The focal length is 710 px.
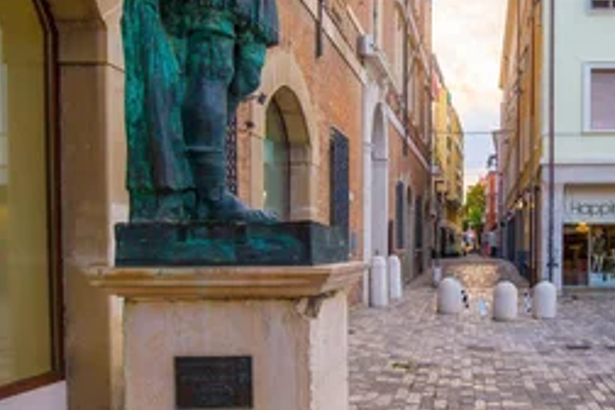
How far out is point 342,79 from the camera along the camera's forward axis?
1409 centimetres

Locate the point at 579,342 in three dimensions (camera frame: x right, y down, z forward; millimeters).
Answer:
(4199, 2125, 10496)

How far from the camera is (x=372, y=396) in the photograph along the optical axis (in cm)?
722

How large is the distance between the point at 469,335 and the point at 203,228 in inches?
341

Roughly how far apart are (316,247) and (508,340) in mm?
8340

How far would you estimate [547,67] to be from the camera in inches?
713

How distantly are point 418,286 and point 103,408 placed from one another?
55.8ft

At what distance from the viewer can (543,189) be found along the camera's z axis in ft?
61.8

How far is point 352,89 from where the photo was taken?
15.2 metres

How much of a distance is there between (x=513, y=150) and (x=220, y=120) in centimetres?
3741

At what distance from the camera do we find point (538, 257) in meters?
20.2

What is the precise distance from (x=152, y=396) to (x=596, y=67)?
17.5 meters

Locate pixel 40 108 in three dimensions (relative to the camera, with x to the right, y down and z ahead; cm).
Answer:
(-189, -72, 559)

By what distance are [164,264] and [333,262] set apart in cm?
77

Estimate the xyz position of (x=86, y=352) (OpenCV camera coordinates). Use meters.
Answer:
(-1.53, 1.04, 5.57)

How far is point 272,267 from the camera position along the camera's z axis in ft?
10.5

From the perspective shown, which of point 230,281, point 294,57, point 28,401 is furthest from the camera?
point 294,57

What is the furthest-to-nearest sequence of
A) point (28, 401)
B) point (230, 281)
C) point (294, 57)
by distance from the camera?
point (294, 57)
point (28, 401)
point (230, 281)

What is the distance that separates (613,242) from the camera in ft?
64.0

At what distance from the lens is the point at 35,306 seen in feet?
18.5

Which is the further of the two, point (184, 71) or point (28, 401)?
point (28, 401)

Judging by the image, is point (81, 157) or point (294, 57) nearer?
point (81, 157)
